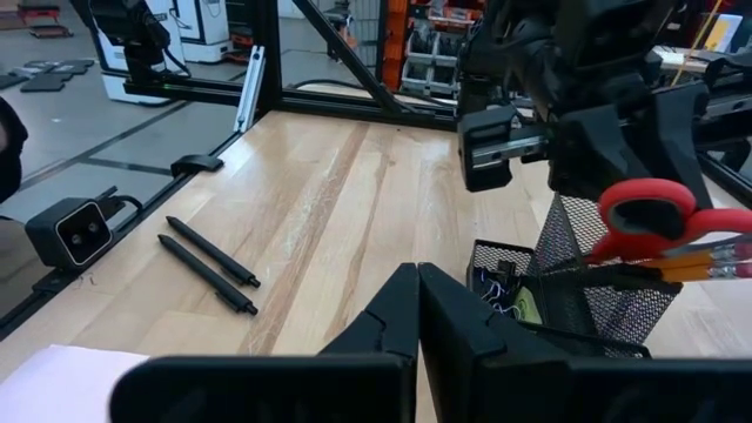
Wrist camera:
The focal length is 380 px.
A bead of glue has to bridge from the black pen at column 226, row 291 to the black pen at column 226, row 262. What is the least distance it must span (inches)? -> 0.4 inches.
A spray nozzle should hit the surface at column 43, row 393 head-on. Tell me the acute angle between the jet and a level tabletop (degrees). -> 88 deg.
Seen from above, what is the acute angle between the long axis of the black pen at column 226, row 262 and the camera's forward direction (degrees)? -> 55 deg.
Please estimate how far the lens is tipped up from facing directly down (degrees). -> 56 deg.
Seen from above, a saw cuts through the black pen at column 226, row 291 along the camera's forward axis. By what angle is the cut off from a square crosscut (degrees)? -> 38 deg.
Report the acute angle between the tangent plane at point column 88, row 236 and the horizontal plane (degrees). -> 85 deg.
